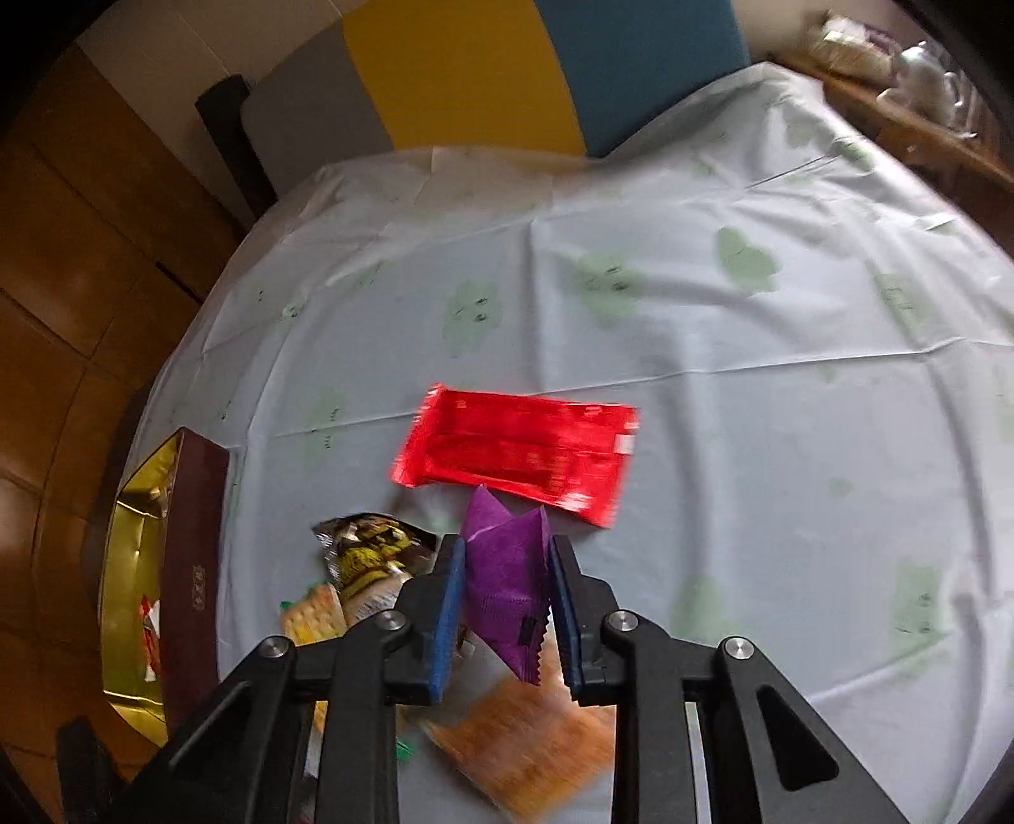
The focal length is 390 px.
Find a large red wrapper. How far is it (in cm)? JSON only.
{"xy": [561, 453], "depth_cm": 18.3}
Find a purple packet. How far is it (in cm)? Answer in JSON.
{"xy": [505, 547], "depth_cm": 11.3}
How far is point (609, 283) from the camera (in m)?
0.23
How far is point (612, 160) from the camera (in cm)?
56.3
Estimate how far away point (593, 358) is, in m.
0.21
